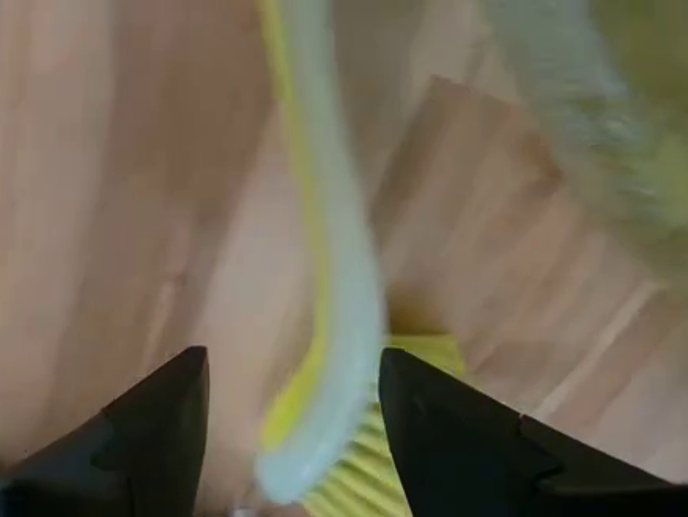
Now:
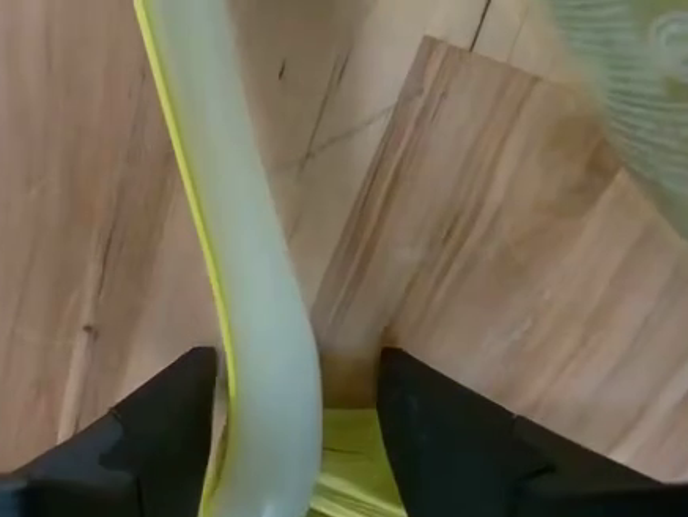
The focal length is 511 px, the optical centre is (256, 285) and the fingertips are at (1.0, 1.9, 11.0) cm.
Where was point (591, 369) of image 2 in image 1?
[546, 319]
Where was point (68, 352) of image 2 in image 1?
[157, 296]
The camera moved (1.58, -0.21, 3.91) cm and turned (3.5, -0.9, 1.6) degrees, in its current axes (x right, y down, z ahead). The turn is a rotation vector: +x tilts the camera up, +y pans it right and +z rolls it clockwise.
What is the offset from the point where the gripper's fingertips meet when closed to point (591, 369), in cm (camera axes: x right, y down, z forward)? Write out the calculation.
Match in image 1: (546, 319)
Lens distortion: small
With the camera's turn undone = (546, 319) rotated by (-3.5, 0.9, -1.6) degrees = (560, 343)
Parallax in x = 560 - 591 = -31 px
Pixels from centre = 560 - 256 = 304 px
Depth = (focal length * move right - pixels from centre * move ahead) / parallax = (511 * 1.58 - 304 * 3.91) / (-31) = (807.38 - 1188.64) / (-31) = -381.26 / (-31) = 12.3 cm
Right of the camera = (x - centre x) * depth / focal length = (591 - 256) * 12.3 / 511 = 8.1 cm
Down from the camera = (y - centre y) * depth / focal length = (369 - 285) * 12.3 / 511 = 2.0 cm
Offset = (right, down, depth) - fingertips = (8.1, 2.0, 12.3) - (1.0, 1.9, 11.0) = (7.1, 0.1, 1.3) cm
Would the fingertips close on that exact spot? no
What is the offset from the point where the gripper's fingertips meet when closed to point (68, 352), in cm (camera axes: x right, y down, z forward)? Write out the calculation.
Match in image 1: (157, 296)
Lens distortion: small
With the camera's turn undone = (157, 296) rotated by (-3.5, 0.9, -1.6) degrees = (166, 330)
Parallax in x = 166 - 68 = 98 px
Pixels from centre = 166 - 256 = -90 px
Depth = (focal length * move right - pixels from centre * move ahead) / parallax = (511 * 1.58 - (-90) * 3.91) / 98 = (807.38 - (-351.9)) / 98 = 1159.28 / 98 = 11.8 cm
Right of the camera = (x - centre x) * depth / focal length = (68 - 256) * 11.8 / 511 = -4.3 cm
Down from the camera = (y - centre y) * depth / focal length = (352 - 285) * 11.8 / 511 = 1.5 cm
Offset = (right, down, depth) - fingertips = (-4.3, 1.5, 11.8) - (1.0, 1.9, 11.0) = (-5.3, -0.4, 0.8) cm
Would the fingertips close on that exact spot? no
